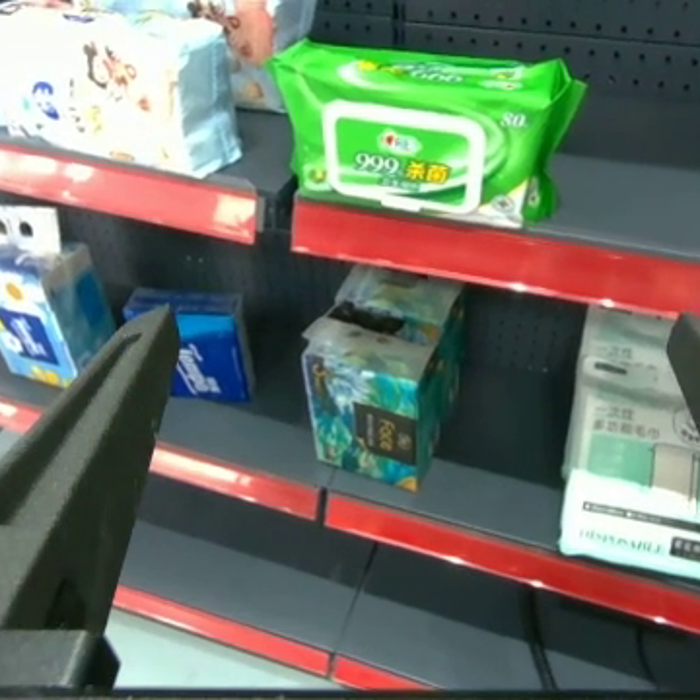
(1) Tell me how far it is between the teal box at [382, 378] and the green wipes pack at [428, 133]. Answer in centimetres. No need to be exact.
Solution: They're about 28 centimetres apart.
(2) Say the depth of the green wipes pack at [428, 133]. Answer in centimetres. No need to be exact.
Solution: Somewhere near 42 centimetres.
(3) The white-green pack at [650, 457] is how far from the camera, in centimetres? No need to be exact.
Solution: Maybe 70 centimetres.
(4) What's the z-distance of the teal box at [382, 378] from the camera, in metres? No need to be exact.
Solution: Around 0.65 metres.
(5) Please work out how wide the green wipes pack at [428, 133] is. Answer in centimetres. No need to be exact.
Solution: Just about 11 centimetres.
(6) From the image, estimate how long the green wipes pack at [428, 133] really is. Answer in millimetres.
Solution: Somewhere around 185 millimetres.
